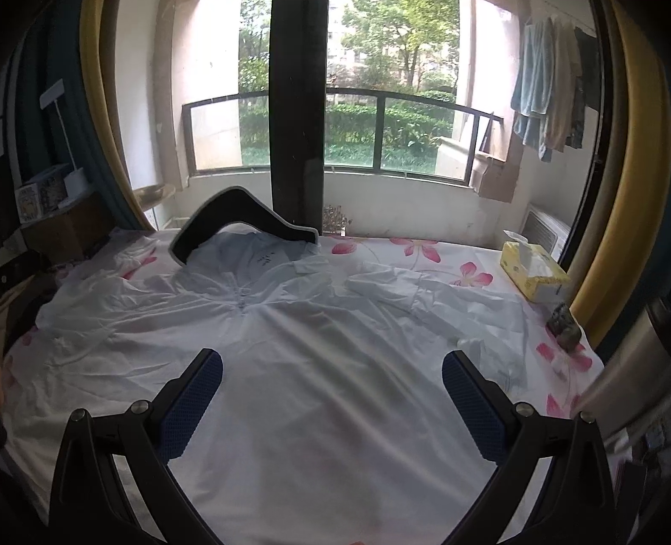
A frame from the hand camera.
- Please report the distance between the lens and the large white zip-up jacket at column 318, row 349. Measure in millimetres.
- 261 millimetres.
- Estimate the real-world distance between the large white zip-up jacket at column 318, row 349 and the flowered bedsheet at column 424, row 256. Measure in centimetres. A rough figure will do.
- 26 centimetres.
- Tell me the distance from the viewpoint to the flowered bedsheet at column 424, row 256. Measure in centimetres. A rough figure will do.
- 43 centimetres.
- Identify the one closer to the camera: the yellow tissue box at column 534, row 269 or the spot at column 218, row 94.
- The yellow tissue box at column 534, row 269.
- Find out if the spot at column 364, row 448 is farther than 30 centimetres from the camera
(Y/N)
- N.
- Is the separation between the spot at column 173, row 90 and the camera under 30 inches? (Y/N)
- N.
